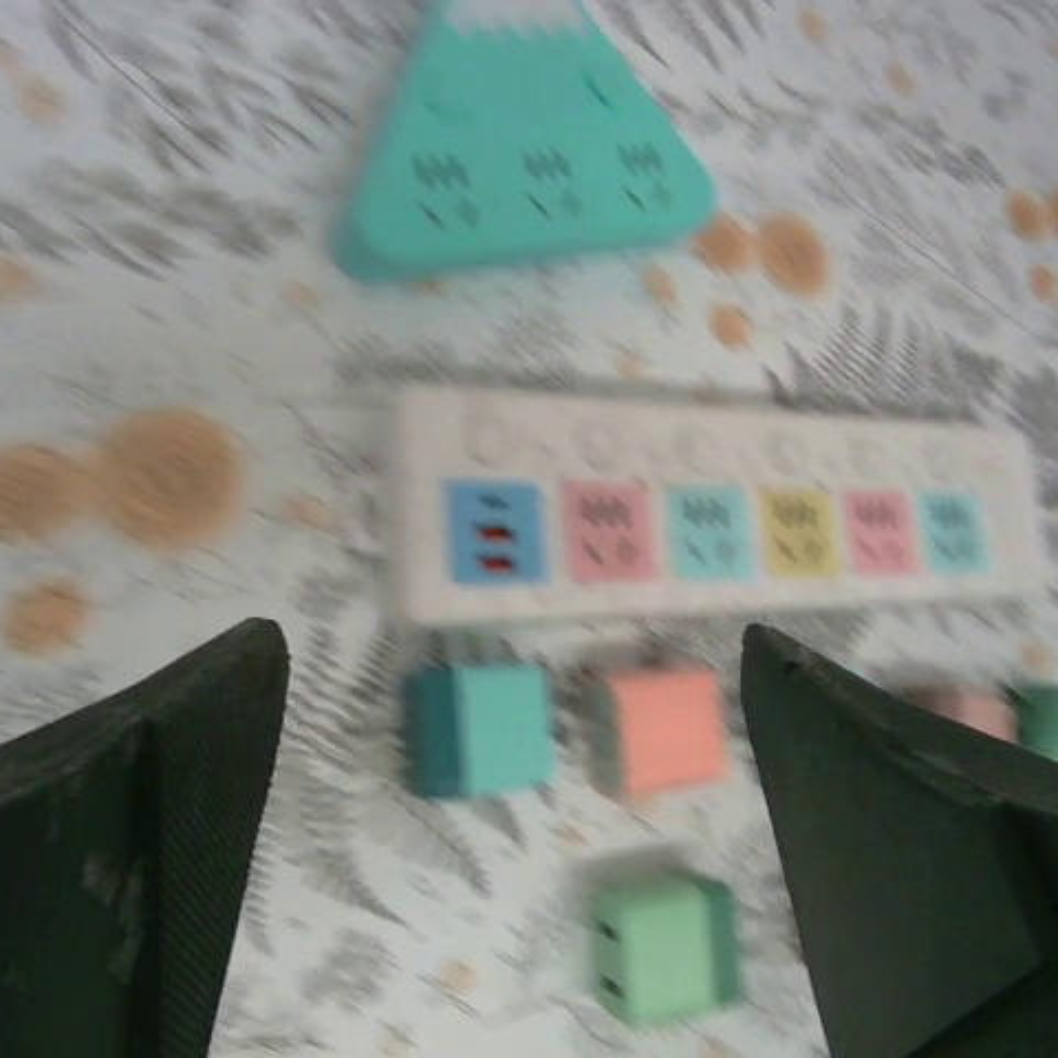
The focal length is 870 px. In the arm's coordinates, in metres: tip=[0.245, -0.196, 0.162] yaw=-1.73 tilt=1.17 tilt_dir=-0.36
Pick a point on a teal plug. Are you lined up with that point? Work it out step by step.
Teal plug: pixel (477, 728)
Where the gripper would land, going straight down: (319, 692)
Offset right in the image ≈ 0.044 m
Offset up in the image ≈ -0.011 m
Image right, in the arm's axes = (cos(yaw), sin(yaw)) = (cos(-1.73), sin(-1.73)) = (-0.159, -0.987)
Image up, in the arm's axes = (-sin(yaw), cos(yaw)) = (0.987, -0.159)
Move = offset right × image right + offset up × image up = 0.044 × (-0.159, -0.987) + (-0.011) × (0.987, -0.159) = (-0.018, -0.042) m
New position = tip + move = (0.245, -0.196) + (-0.018, -0.042) = (0.227, -0.238) m
Distance to move = √((-0.018)² + (-0.042)²) = 0.046 m
Lined up (within 0.02 m)? 0.046 ≥ 0.02, so no
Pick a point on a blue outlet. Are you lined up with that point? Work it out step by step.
Blue outlet: pixel (492, 530)
Where the gripper would land, going straight down: (319, 692)
Offset right in the image ≈ 0.045 m
Offset up in the image ≈ 0.052 m
Image right, in the arm's axes = (cos(yaw), sin(yaw)) = (cos(-1.73), sin(-1.73)) = (-0.159, -0.987)
Image up, in the arm's axes = (-sin(yaw), cos(yaw)) = (0.987, -0.159)
Move = offset right × image right + offset up × image up = 0.045 × (-0.159, -0.987) + 0.052 × (0.987, -0.159) = (0.044, -0.053) m
New position = tip + move = (0.245, -0.196) + (0.044, -0.053) = (0.289, -0.249) m
Distance to move = √(0.044² + (-0.053)²) = 0.069 m
Lined up (within 0.02 m)? 0.069 ≥ 0.02, so no
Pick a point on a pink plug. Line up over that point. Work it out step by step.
Pink plug: pixel (660, 732)
Where the gripper would land, going straight down: (319, 692)
Offset right in the image ≈ 0.111 m
Offset up in the image ≈ -0.012 m
Image right, in the arm's axes = (cos(yaw), sin(yaw)) = (cos(-1.73), sin(-1.73)) = (-0.159, -0.987)
Image up, in the arm's axes = (-sin(yaw), cos(yaw)) = (0.987, -0.159)
Move = offset right × image right + offset up × image up = 0.111 × (-0.159, -0.987) + (-0.012) × (0.987, -0.159) = (-0.029, -0.108) m
New position = tip + move = (0.245, -0.196) + (-0.029, -0.108) = (0.216, -0.304) m
Distance to move = √((-0.029)² + (-0.108)²) = 0.112 m
Lined up before the move (within 0.02 m)? 0.112 ≥ 0.02, so no
